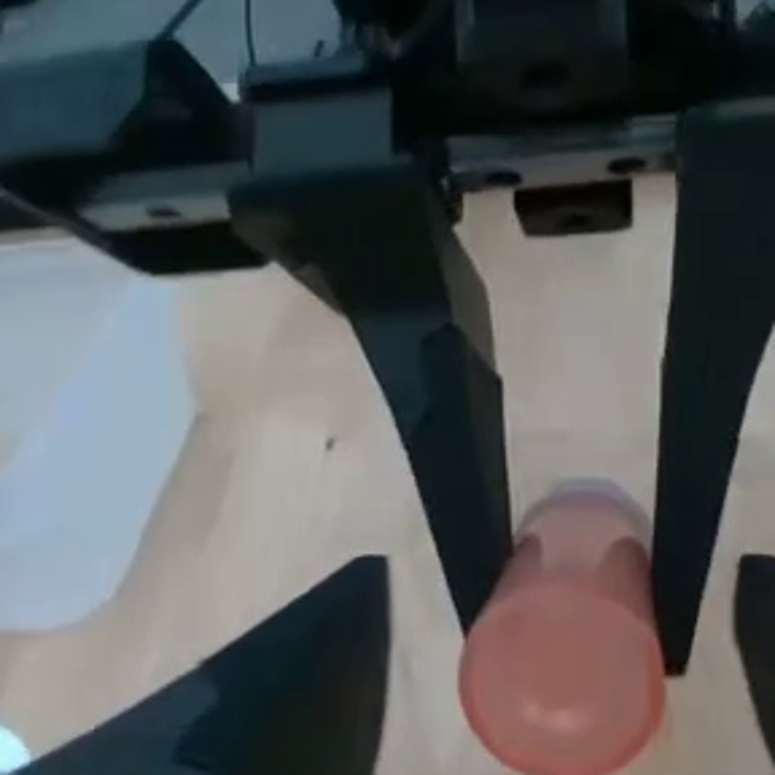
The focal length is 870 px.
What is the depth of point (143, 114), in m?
0.123
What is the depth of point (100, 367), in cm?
25.6
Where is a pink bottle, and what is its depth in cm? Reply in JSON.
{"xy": [563, 682], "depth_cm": 9.3}
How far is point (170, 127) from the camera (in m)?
0.131
